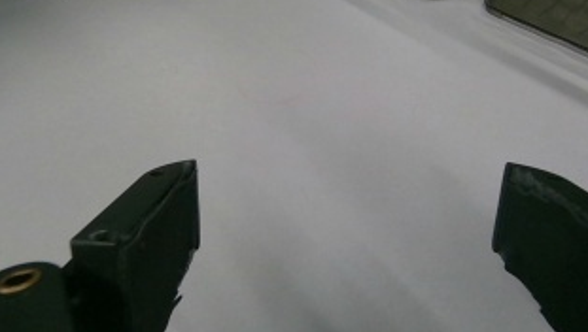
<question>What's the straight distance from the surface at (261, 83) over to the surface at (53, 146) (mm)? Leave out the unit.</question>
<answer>98</answer>
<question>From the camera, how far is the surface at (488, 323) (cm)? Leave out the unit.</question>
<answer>12.2</answer>
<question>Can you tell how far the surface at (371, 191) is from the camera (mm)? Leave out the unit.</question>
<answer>153</answer>
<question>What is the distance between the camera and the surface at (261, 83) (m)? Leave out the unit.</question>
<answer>0.195</answer>
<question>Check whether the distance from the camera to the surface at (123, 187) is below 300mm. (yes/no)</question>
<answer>yes</answer>
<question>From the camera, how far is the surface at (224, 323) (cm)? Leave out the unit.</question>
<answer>13.2</answer>
